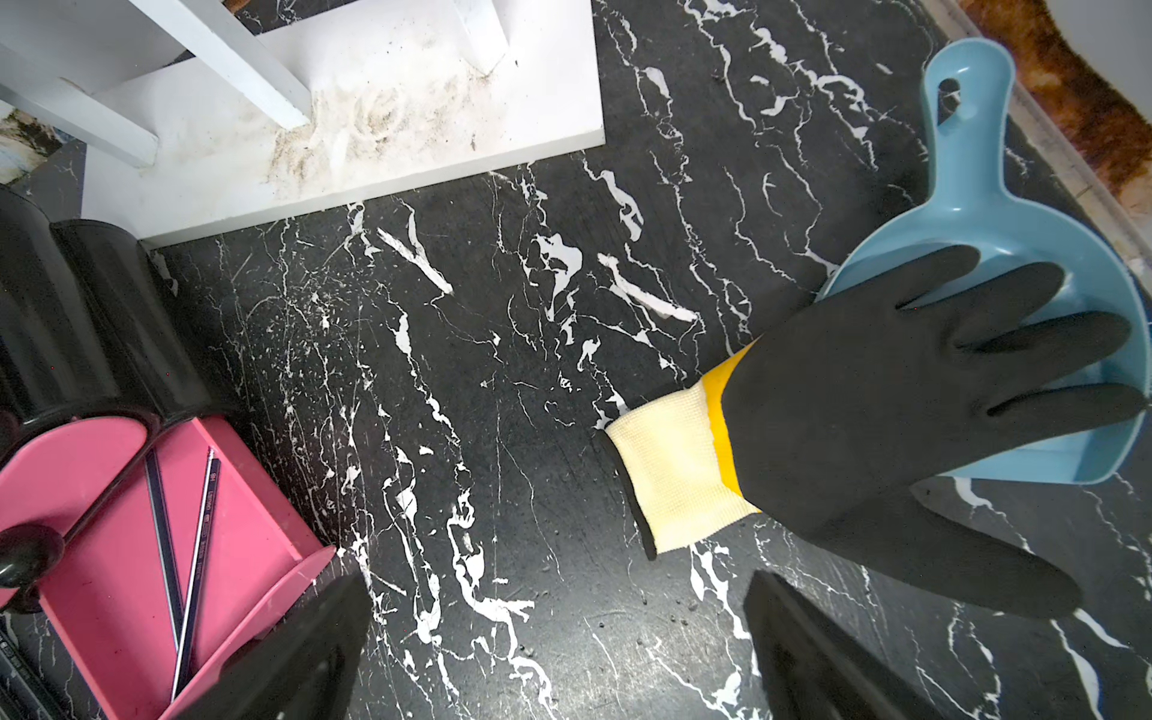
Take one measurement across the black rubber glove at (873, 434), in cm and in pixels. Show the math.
Actual size ≈ 14.1 cm
Edges: (851, 559), (903, 265)
Size in pixels = √((903 - 851)² + (559 - 265)²) = 299 px
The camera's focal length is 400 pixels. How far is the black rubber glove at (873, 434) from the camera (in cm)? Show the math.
Distance = focal length × actual size / size in pixels = 400 × 14.1 / 299 = 18.9 cm
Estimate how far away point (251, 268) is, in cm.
33.2
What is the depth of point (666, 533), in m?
0.227
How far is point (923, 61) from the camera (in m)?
0.239
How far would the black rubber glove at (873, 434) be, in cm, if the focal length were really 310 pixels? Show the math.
Distance = focal length × actual size / size in pixels = 310 × 14.1 / 299 = 14.6 cm
